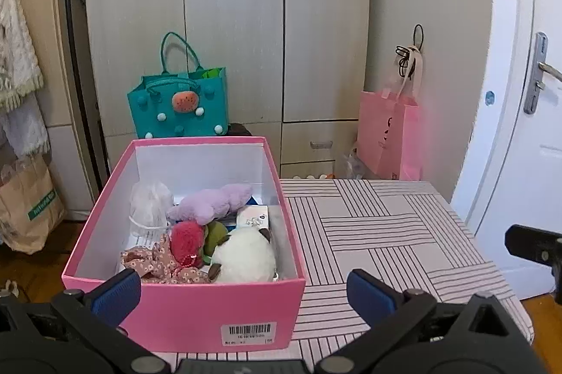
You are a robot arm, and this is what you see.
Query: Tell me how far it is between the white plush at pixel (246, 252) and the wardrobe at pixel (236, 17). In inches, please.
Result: 37.5 inches
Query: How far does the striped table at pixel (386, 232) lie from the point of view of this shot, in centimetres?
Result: 45.5 centimetres
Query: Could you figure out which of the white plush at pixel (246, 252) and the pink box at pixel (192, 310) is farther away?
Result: The white plush
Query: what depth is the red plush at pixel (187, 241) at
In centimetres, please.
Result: 36.5 centimetres
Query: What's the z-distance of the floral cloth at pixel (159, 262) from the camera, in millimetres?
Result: 343 millimetres
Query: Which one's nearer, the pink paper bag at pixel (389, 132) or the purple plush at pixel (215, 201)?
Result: The purple plush
